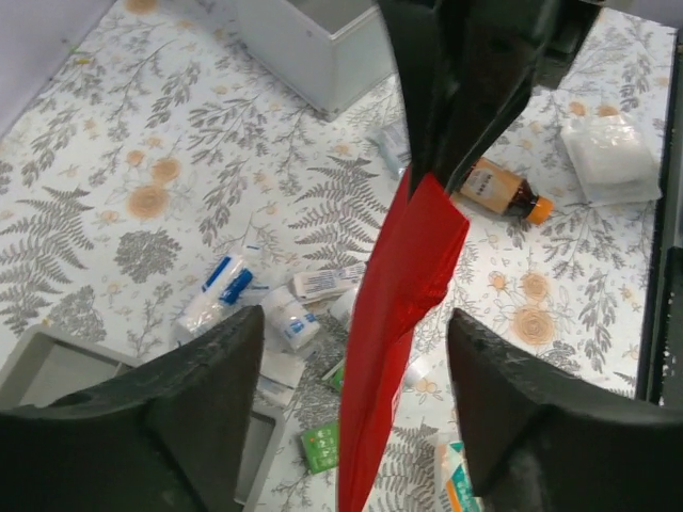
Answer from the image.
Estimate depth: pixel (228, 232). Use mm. Approx. 474 millimeters.
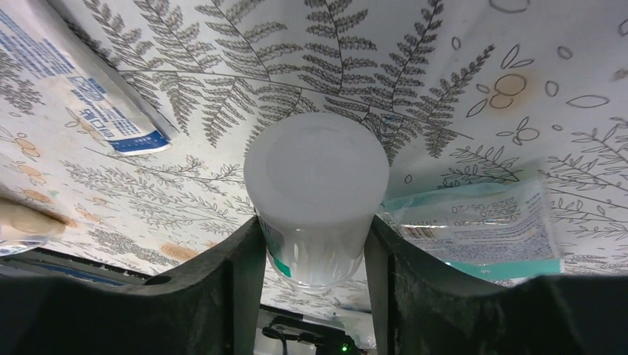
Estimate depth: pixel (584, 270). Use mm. Approx. 184 millimeters.
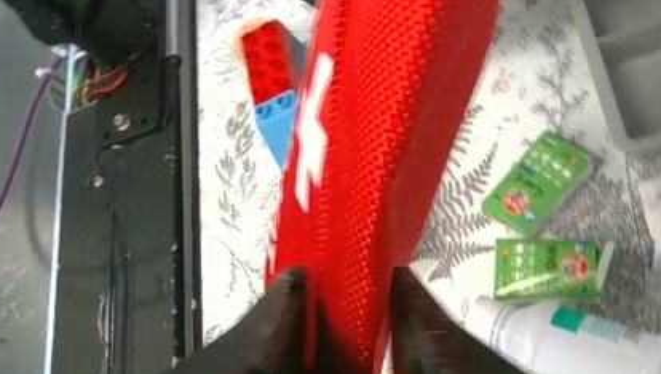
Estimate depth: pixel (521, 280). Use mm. Approx. 383 millimeters.
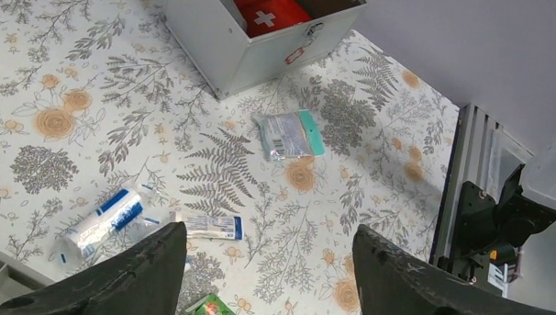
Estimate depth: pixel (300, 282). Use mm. Approx. 481 millimeters.
